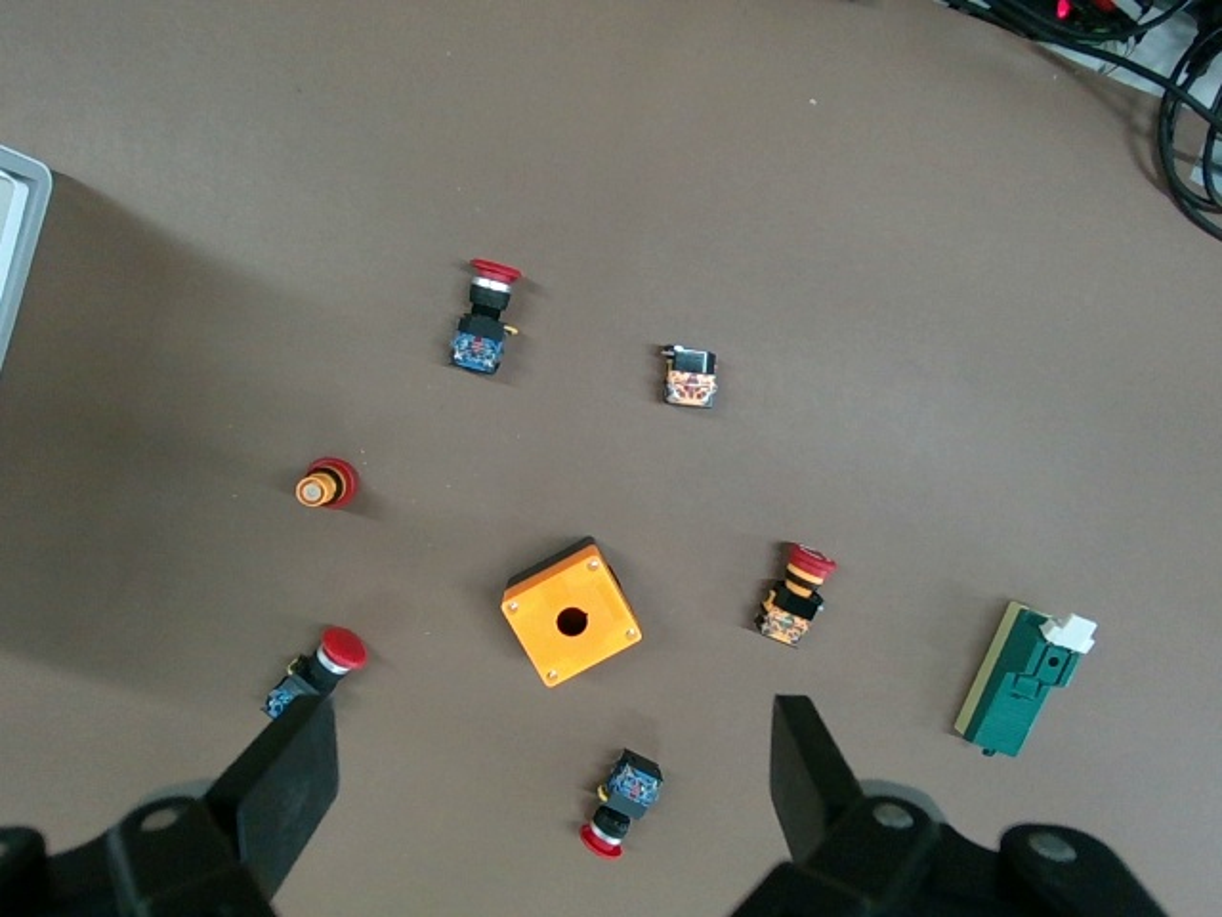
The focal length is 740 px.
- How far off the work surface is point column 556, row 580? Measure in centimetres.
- About 6.4 cm.
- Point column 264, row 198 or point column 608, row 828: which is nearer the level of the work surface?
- Point column 264, row 198.
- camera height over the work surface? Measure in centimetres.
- About 57.5 cm.
